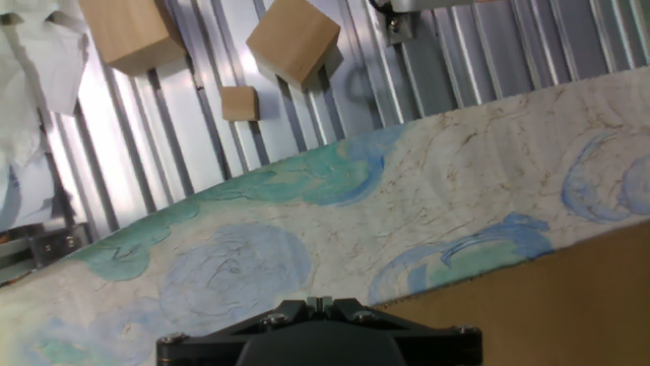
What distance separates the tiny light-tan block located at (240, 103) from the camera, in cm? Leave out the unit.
42.2

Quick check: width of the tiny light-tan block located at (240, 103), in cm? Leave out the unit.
3.2

